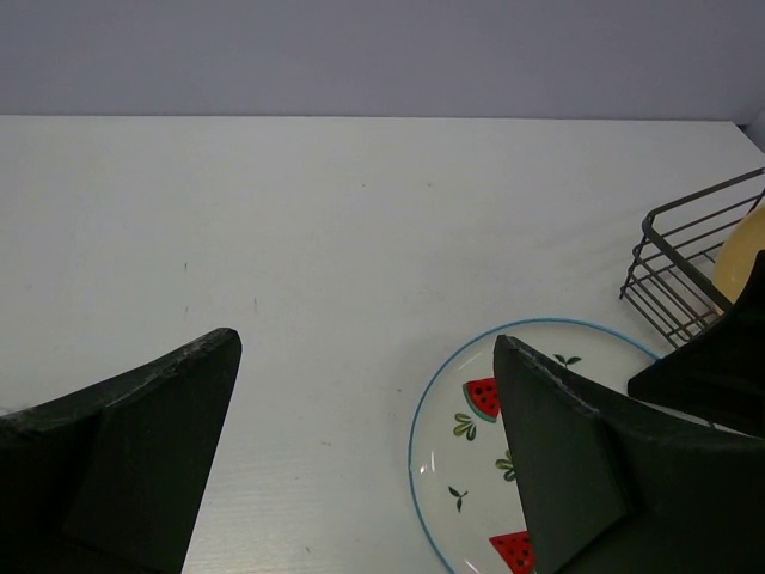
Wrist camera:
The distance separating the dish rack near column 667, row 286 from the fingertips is forty-three centimetres.
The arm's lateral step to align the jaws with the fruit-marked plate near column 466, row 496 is seven centimetres to the right.
